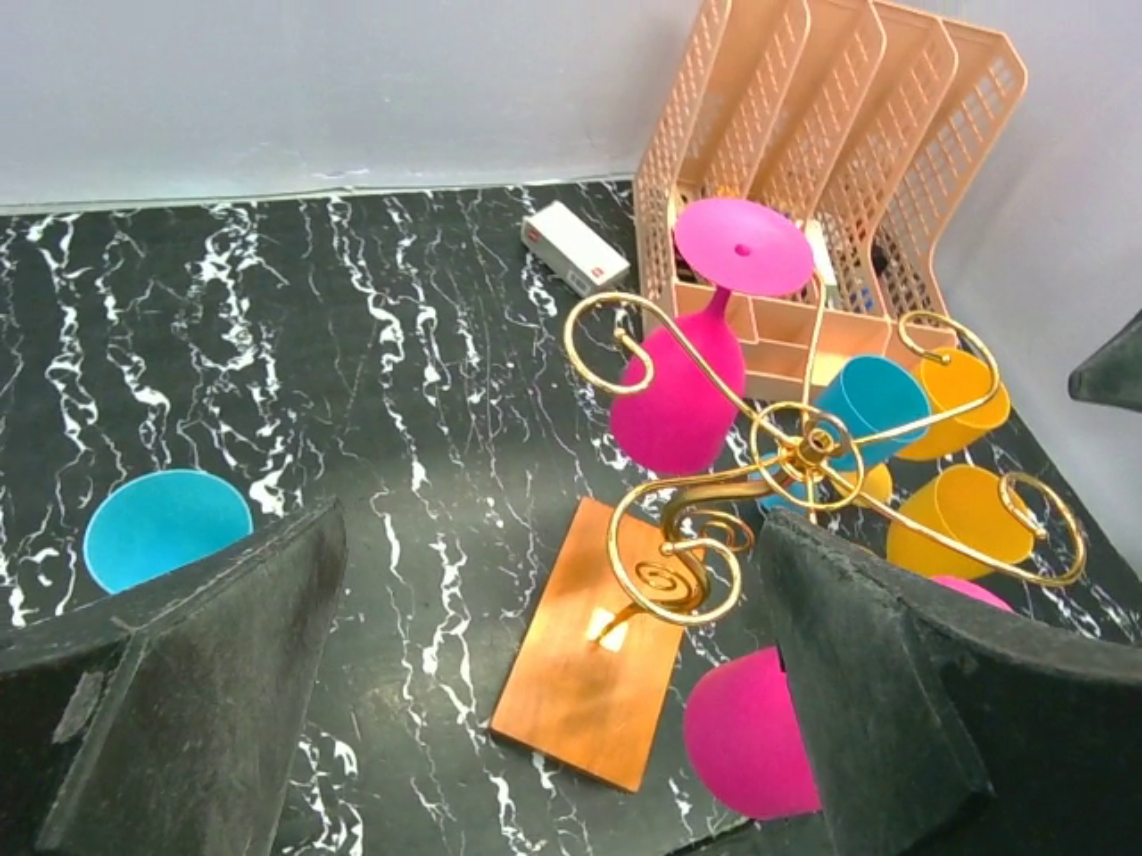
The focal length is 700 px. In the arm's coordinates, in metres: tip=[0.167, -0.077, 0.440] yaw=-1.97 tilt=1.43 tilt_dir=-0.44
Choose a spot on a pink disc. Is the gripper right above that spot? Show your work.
Pink disc: at (736, 241)
Going straight down, the gripper lands at: (408, 759)
Gap right in the picture ~ 0.122 m
Gap up in the picture ~ 0.218 m
Picture right, in the arm's axes = (cos(yaw), sin(yaw)) = (cos(-1.97), sin(-1.97)) = (-0.389, -0.921)
Picture up, in the arm's axes = (-sin(yaw), cos(yaw)) = (0.921, -0.389)
Move = gap right * picture right + gap up * picture up = 0.122 * (-0.389, -0.921) + 0.218 * (0.921, -0.389) = (0.153, -0.197) m
Goal = tip + move = (0.167, -0.077) + (0.153, -0.197) = (0.320, -0.274) m
Distance to move = sqrt(0.153**2 + (-0.197)**2) = 0.249 m
Lined up (within 0.02 m)? 0.249 >= 0.02, so no
